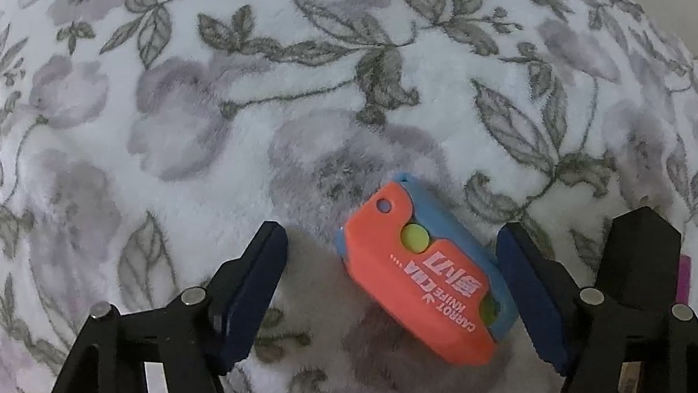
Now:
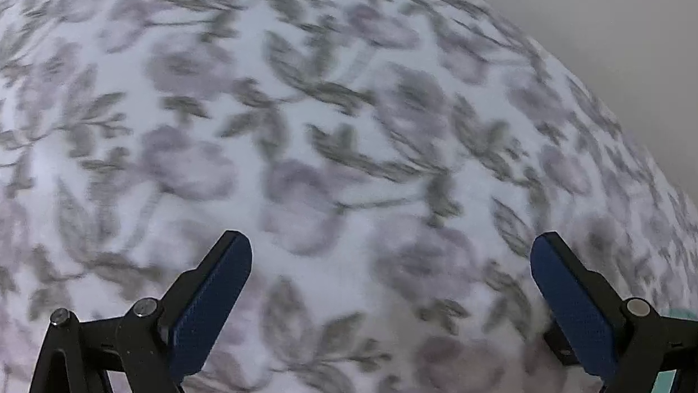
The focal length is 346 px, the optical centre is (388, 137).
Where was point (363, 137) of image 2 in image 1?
[267, 17]
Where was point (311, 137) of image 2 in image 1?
[198, 29]
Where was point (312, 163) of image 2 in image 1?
[197, 58]
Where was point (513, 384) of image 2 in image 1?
[530, 375]
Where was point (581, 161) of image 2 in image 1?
[599, 41]
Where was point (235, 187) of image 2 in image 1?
[106, 104]
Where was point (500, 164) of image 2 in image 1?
[479, 37]
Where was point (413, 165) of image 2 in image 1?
[339, 42]
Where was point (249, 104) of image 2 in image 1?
[136, 11]
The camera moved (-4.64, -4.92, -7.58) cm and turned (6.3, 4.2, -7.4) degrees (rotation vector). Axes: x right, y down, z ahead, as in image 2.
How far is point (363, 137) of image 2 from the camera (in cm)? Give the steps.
Match in image 1: (267, 17)
Lens distortion: too large to triangulate
Estimated depth ≈ 23.1 cm
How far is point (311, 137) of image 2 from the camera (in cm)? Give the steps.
Match in image 1: (198, 29)
Lens distortion: too large to triangulate
Estimated depth ≈ 21.9 cm
